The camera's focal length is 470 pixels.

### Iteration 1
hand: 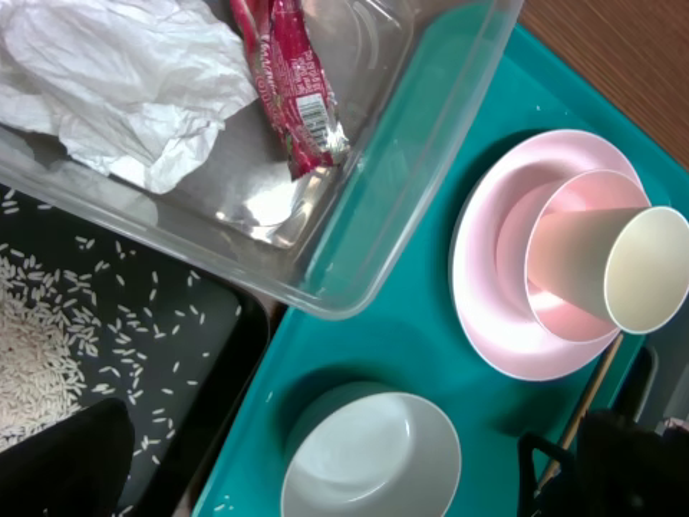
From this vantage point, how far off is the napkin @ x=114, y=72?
I'd say 7.9 inches.
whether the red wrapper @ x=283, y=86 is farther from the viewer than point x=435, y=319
No
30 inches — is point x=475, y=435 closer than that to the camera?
Yes
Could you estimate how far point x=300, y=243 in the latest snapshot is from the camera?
11.3 inches, roughly.

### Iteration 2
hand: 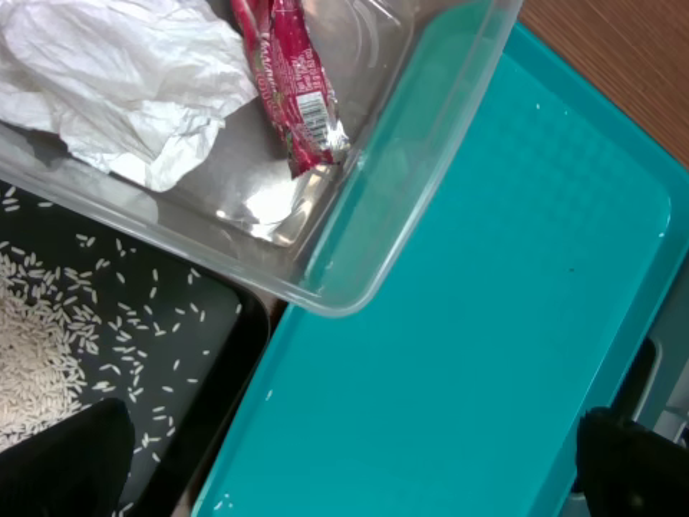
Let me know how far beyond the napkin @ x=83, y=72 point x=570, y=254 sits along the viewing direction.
Something like 6.7 inches.
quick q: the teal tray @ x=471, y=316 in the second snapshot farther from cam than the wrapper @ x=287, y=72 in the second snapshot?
Yes
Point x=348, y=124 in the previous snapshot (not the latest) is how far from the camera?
It's roughly 11.2 inches from the lens.
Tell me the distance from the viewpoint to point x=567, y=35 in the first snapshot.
Around 13.2 inches.
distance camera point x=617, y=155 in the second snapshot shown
14.4 inches.
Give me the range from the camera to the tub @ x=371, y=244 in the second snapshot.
It's roughly 8.4 inches from the lens.
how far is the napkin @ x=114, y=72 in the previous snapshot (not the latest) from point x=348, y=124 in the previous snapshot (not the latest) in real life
The distance is about 5.2 inches.
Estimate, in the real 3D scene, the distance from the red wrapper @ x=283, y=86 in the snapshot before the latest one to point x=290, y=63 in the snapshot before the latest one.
0.6 inches or so.
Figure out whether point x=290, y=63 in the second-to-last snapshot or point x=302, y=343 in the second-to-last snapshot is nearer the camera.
Point x=290, y=63 in the second-to-last snapshot is closer to the camera.
